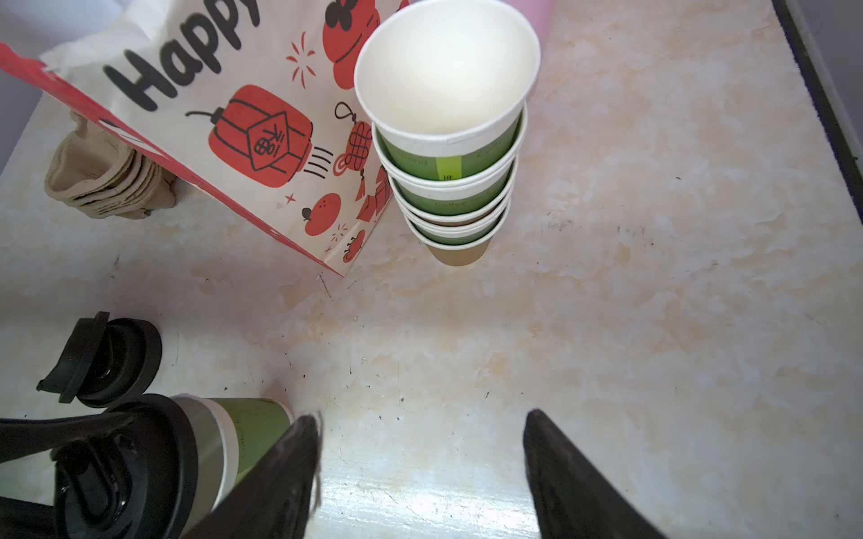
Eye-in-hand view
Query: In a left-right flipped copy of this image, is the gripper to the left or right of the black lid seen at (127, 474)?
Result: Left.
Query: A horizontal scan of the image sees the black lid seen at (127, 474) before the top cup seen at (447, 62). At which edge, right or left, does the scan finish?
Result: Right.
